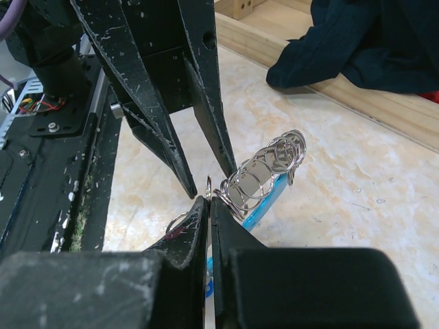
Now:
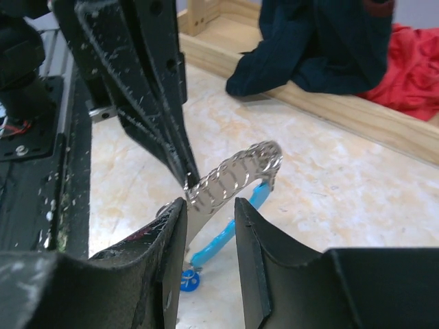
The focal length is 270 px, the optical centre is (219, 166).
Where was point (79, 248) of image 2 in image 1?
[96, 233]
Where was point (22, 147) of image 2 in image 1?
[53, 124]
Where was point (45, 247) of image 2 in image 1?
[63, 227]
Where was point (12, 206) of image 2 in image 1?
[38, 182]
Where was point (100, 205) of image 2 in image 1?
[121, 191]
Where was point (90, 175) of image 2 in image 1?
[115, 158]
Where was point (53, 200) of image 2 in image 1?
[76, 181]
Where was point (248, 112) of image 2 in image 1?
[289, 105]
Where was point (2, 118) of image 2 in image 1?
[40, 94]
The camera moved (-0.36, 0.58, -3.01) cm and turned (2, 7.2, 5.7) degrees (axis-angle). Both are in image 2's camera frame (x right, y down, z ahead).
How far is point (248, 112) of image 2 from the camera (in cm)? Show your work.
Same point in image 1: (289, 105)
Lens distortion: small
With the camera's turn undone = (289, 105) rotated by (-2, -7.2, -5.7) degrees = (248, 111)
Parallax in y = 111 - 112 = -1 px, too small to triangulate
Depth by eye ~ 44.8 cm
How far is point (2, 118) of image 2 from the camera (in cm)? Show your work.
Same point in image 1: (40, 94)
Lens distortion: small
With the camera's turn undone = (40, 94) rotated by (-2, -7.2, -5.7) degrees = (-18, 119)
Parallax in x = -18 - 2 = -20 px
Pixels from centre = -18 - 219 = -237 px
Depth = (focal length * move right - pixels from centre * move ahead) / parallax = (270 * (-0.36) - (-237) * (-3.01)) / (-20) = (-97.2 - 713.37) / (-20) = -810.57 / (-20) = 40.5 cm
